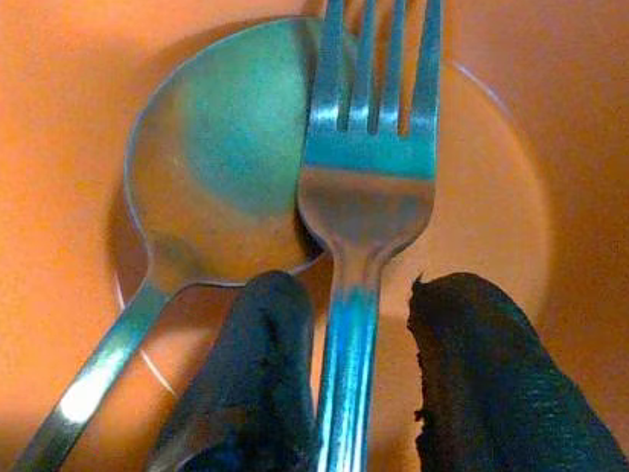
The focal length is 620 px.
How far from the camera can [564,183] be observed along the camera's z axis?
13.8 centimetres

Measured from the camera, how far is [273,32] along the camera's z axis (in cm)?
13.0

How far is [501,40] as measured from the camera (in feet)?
0.46

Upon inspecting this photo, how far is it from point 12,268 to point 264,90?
0.06 m

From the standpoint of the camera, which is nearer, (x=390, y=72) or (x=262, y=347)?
(x=262, y=347)

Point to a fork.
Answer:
[364, 177]

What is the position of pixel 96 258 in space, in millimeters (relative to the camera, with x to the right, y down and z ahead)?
(-43, 4, 121)

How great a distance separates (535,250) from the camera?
0.448ft

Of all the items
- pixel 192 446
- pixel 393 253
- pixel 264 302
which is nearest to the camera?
pixel 192 446

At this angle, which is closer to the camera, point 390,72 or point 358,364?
point 358,364

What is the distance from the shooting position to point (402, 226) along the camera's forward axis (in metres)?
0.12

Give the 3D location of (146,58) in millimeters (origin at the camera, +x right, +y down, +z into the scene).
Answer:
(-34, -36, 126)

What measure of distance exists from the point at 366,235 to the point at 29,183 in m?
0.06

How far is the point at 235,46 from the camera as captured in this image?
0.422 ft

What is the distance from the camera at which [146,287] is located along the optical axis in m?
0.11

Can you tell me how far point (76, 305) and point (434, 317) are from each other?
0.224 ft

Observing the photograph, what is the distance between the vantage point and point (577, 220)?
0.14 m

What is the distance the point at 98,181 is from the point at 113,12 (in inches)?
1.30
